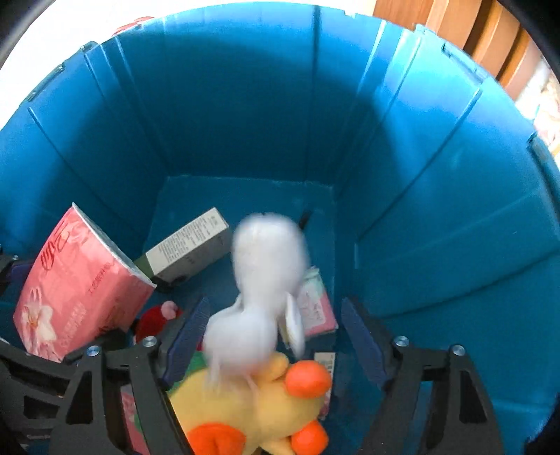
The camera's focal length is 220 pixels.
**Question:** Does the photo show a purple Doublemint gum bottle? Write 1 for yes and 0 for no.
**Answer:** 0

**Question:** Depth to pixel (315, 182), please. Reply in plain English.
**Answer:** It's roughly 36.2 cm from the lens.

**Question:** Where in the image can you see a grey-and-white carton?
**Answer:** (189, 245)

